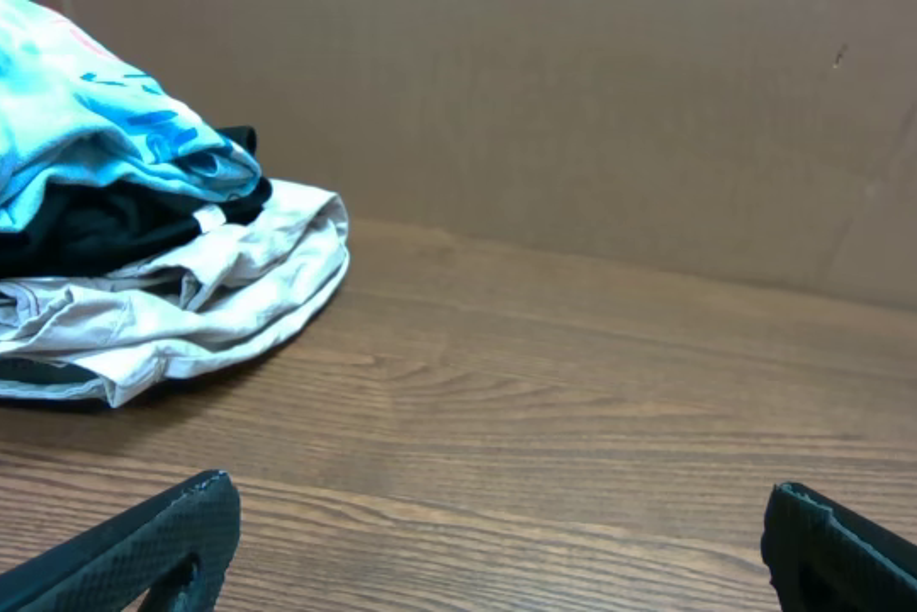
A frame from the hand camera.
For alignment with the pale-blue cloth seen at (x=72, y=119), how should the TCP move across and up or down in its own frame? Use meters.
Move 0.212 meters left and 0.037 meters up.
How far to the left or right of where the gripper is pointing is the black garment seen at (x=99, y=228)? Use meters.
Probably 0.209 meters left.
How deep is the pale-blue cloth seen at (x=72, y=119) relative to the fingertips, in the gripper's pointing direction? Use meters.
Around 0.209 meters forward.
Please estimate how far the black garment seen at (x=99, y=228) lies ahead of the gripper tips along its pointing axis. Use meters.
About 0.200 meters.
